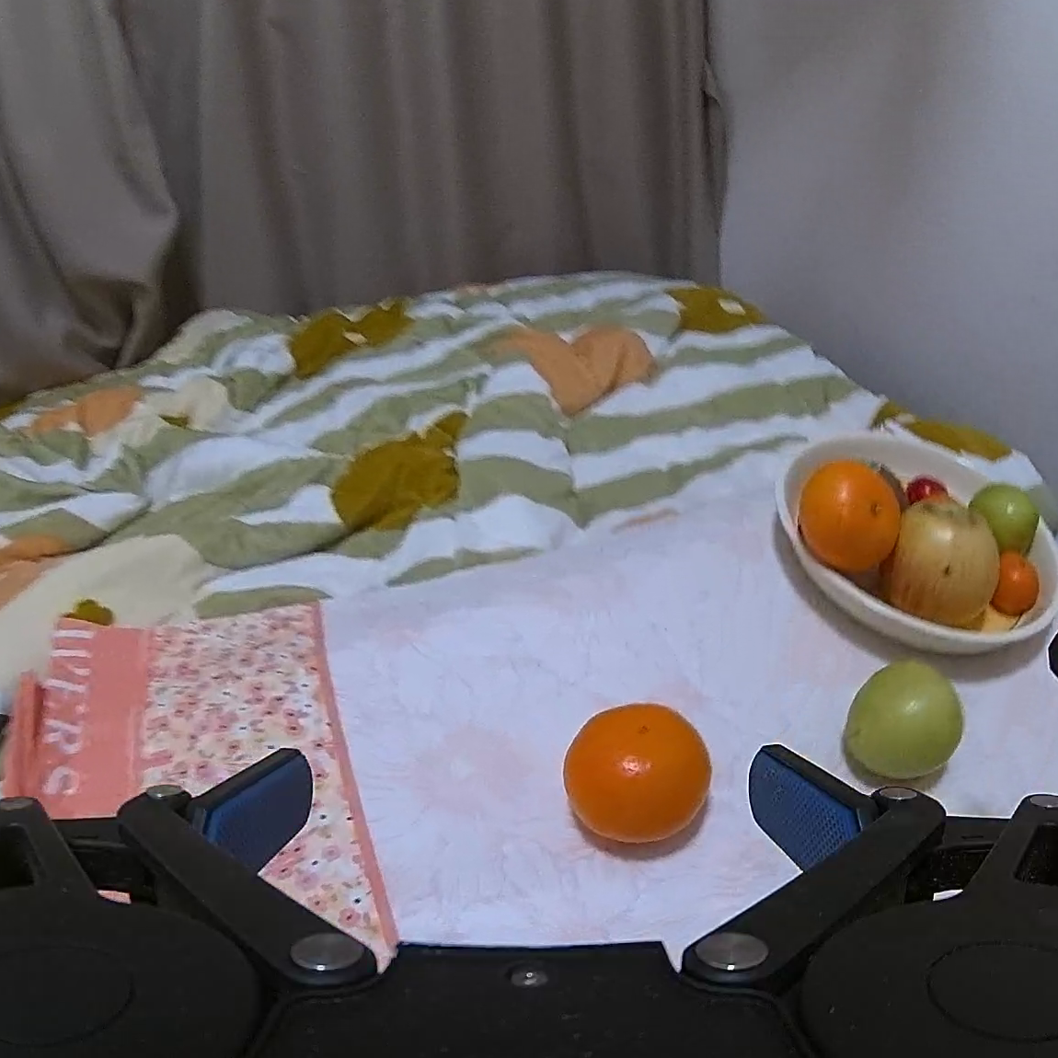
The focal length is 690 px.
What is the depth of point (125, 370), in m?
1.04
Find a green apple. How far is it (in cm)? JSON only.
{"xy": [904, 722], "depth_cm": 26.2}
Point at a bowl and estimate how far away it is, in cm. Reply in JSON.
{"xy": [909, 456], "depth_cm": 43.3}
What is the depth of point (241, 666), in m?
0.35
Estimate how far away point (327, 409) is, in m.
0.90
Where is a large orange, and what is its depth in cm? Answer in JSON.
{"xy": [638, 768], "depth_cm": 25.1}
